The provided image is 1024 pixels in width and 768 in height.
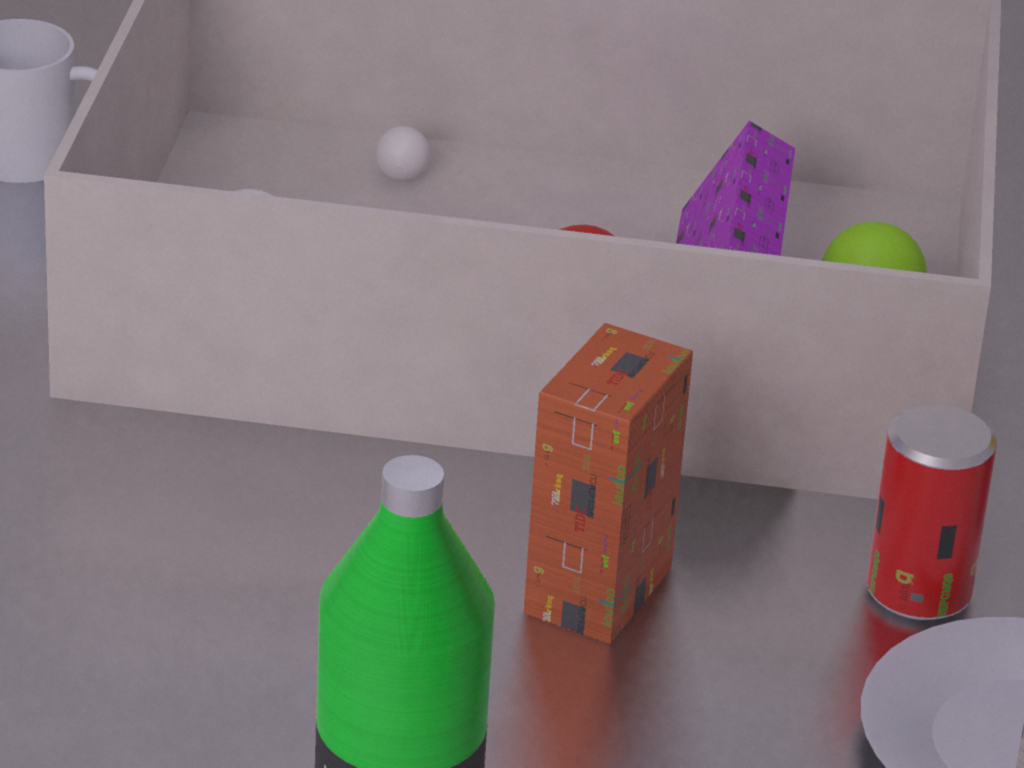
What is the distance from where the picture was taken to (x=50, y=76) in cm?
241.3

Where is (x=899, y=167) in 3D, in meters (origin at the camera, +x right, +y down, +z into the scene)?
(0.287, -0.161, 2.488)

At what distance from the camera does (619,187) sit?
8.153 ft

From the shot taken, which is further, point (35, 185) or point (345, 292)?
point (35, 185)

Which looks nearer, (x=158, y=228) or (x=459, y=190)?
(x=158, y=228)

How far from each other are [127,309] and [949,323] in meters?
0.529

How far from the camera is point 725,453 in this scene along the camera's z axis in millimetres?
2174

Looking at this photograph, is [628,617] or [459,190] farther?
[459,190]

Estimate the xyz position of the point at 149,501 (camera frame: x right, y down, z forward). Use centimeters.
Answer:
(-23.0, 7.5, 213.2)

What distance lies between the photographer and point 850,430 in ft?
7.057

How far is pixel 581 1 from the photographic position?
244.9cm

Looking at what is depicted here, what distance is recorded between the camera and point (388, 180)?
2.475 m

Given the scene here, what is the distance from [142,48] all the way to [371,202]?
212 mm

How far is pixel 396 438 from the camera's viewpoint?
2.203 m

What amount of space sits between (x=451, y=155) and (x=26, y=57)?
32.3cm

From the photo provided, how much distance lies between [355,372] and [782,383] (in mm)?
277

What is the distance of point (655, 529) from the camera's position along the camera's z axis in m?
2.049
